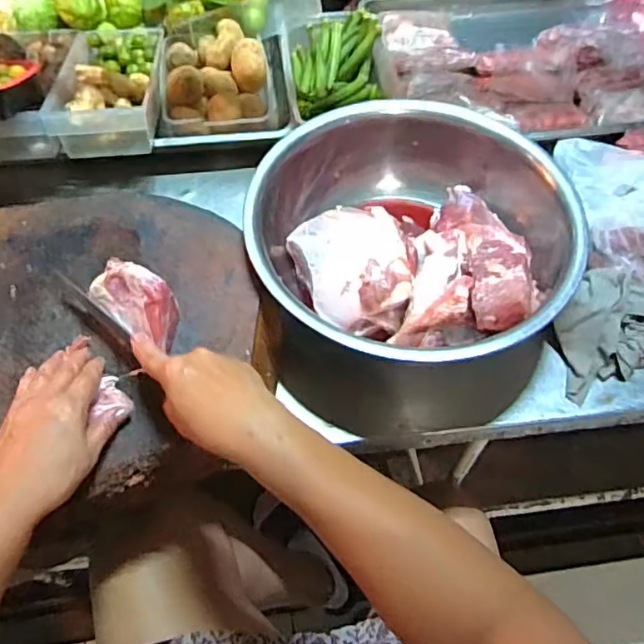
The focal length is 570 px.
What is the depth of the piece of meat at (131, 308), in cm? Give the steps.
Endpoints: (95, 277), (175, 336)
True span ≈ 9.7 cm
Span in pixels = sqrt((175 - 95)^2 + (336 - 277)^2) = 99 px
Distance = focal length * true span / span in pixels = 570 * 9.7 / 99 = 55.8 cm
